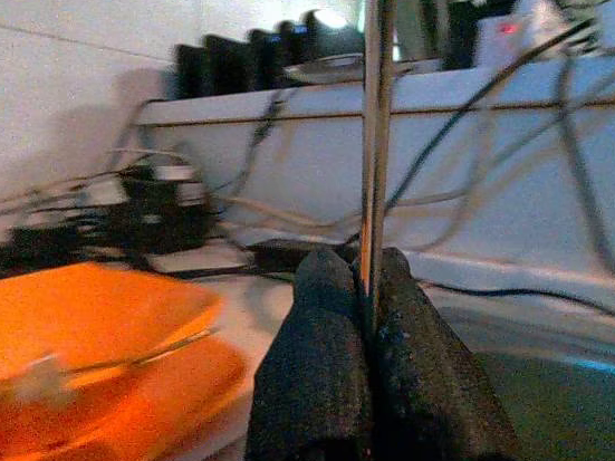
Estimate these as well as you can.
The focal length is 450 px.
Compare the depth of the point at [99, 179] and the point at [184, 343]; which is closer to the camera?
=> The nearer one is the point at [184, 343].
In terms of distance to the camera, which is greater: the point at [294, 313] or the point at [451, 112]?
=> That would be the point at [451, 112].
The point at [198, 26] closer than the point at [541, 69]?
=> No
